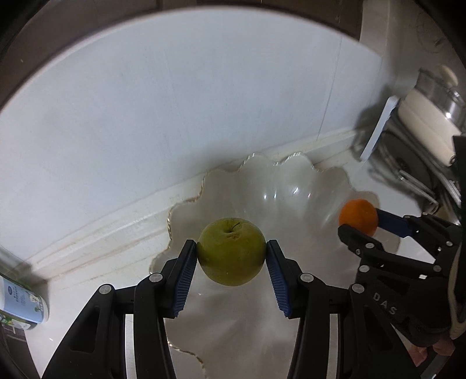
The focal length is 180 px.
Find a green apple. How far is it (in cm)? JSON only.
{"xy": [230, 250], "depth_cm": 10.0}
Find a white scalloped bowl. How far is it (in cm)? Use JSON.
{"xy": [235, 329], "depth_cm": 15.7}
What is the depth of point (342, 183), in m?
0.212
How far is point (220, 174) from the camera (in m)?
0.213
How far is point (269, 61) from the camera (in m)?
0.142
